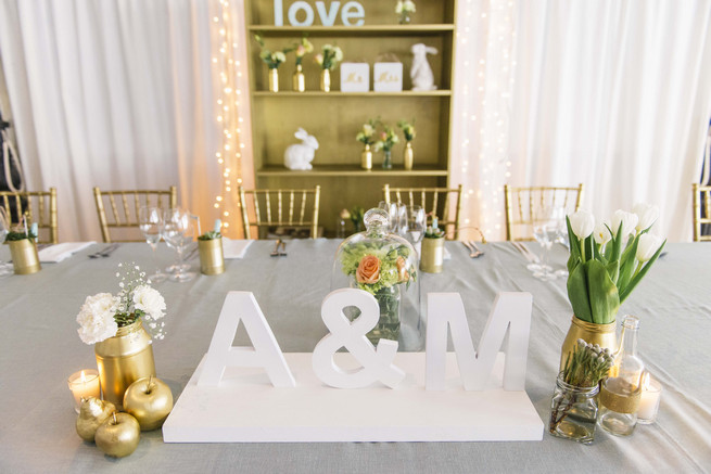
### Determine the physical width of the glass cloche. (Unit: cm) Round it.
18 centimeters wide.

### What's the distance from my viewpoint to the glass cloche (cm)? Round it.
113 centimeters from the camera.

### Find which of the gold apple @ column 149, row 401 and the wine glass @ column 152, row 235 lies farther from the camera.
Probably the wine glass.

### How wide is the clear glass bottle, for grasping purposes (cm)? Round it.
Close to 6 centimeters.

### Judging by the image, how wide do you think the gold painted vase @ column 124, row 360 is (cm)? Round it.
Roughly 10 centimeters.

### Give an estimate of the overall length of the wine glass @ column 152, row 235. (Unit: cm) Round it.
It's 21 centimeters long.

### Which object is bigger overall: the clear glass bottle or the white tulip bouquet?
The white tulip bouquet is physically larger.

